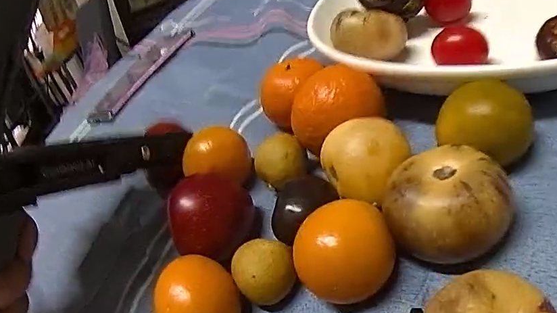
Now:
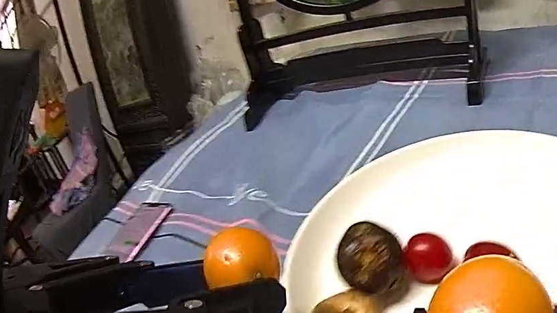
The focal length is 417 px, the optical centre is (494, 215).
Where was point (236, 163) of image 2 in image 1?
out of view
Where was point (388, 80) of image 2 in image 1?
out of view
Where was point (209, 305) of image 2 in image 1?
moved
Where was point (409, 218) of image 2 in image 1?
out of view
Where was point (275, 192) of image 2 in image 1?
out of view
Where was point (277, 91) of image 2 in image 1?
out of view
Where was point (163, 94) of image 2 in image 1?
out of view
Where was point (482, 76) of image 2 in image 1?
out of view
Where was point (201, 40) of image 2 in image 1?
out of view
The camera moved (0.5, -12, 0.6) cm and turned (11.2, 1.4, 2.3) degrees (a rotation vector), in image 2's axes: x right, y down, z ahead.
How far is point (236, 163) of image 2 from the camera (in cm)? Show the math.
In image 1: out of view, so can't triangulate
Depth ≈ 44.6 cm
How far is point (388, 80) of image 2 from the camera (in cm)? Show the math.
In image 1: out of view, so can't triangulate
Depth ≈ 57.0 cm
